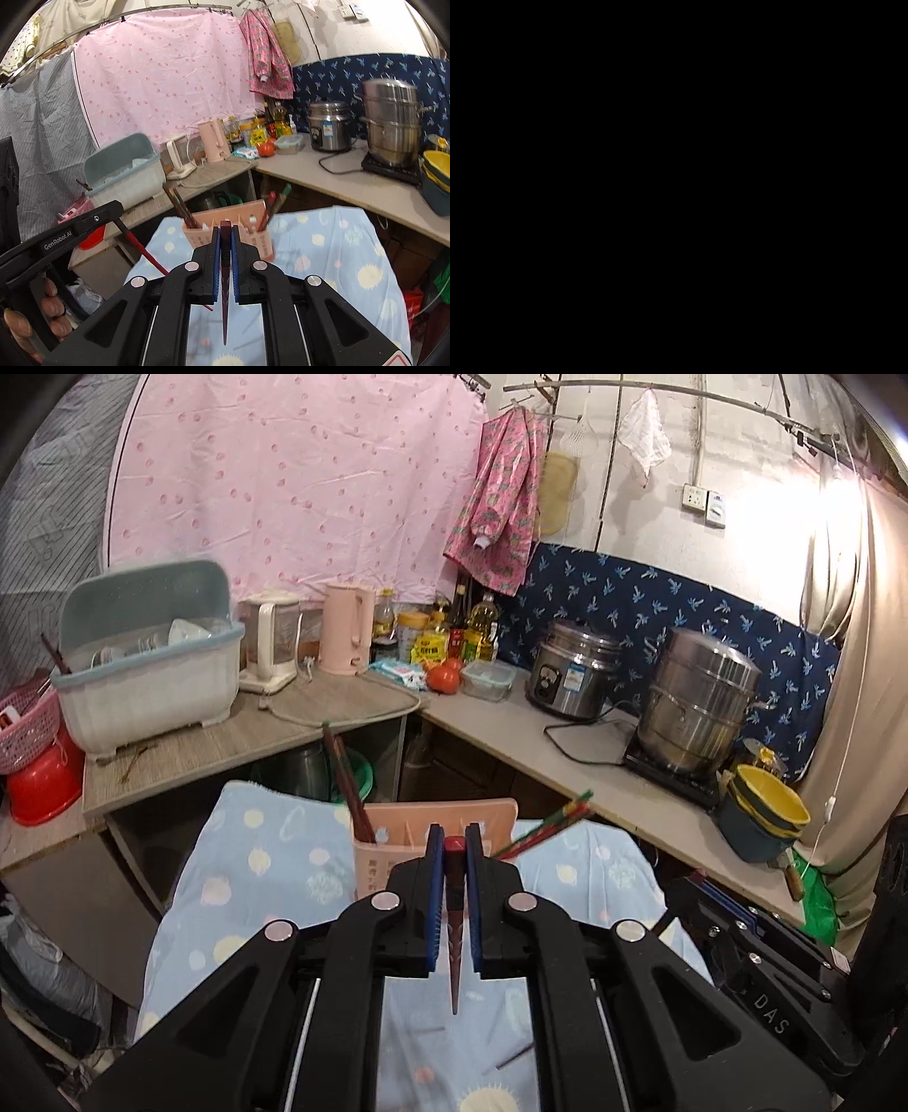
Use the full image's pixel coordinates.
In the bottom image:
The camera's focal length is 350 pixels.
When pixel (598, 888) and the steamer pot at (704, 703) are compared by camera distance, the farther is the steamer pot at (704, 703).
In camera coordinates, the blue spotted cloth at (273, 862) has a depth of 42.0 centimeters.
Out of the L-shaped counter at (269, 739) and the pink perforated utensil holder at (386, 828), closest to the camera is the pink perforated utensil holder.
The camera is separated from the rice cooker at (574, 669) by 91.6 centimeters.
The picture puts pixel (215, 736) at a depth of 55.3 centimeters.
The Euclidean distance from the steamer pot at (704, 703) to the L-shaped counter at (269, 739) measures 90.6 centimeters.
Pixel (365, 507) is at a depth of 85.5 centimeters.
